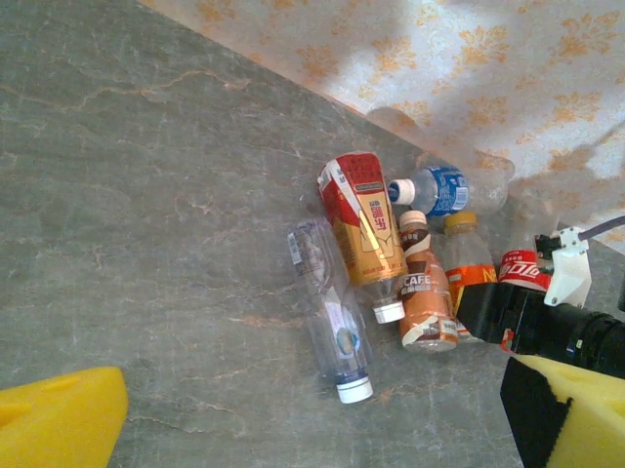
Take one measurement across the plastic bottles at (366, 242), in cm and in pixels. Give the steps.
Real span ≈ 18.2 cm
Opposite edges: (344, 154), (386, 322)
Apparent span = √((386 − 344)² + (322 − 154)²) = 173 px
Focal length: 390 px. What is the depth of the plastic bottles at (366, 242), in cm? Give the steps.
Depth = focal length × real span ÷ apparent span = 390 × 18.2 ÷ 173 = 41.0 cm
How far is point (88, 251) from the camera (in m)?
0.34
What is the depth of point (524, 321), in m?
0.36
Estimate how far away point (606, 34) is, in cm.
37.2
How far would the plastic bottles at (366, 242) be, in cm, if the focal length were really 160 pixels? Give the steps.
Depth = focal length × real span ÷ apparent span = 160 × 18.2 ÷ 173 = 16.8 cm
